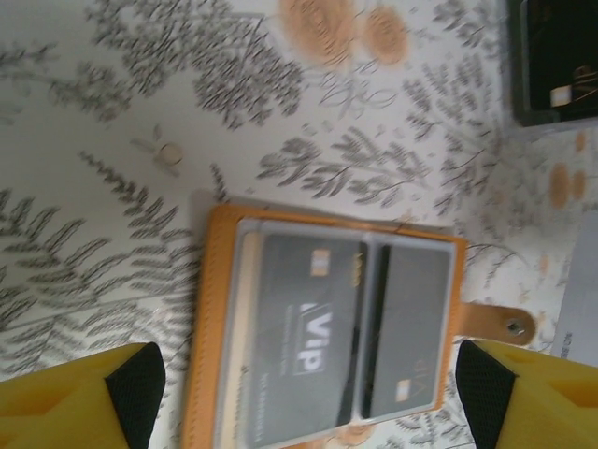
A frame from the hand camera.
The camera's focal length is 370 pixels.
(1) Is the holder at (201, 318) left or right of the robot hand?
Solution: left
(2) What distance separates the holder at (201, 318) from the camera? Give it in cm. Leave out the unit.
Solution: 13.3
